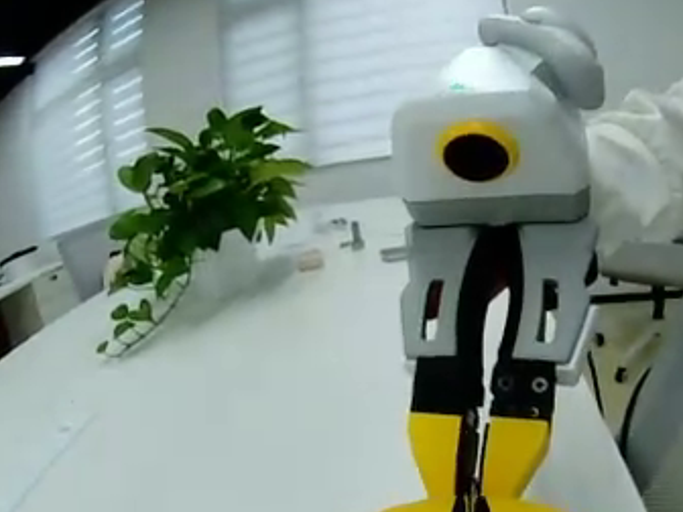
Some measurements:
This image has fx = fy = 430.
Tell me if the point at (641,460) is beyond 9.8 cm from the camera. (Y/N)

Y

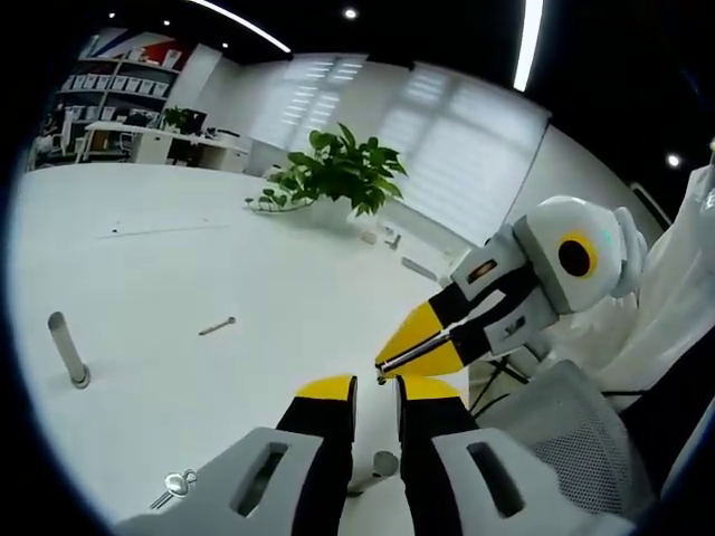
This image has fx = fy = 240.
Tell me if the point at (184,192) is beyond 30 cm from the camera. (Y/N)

Y

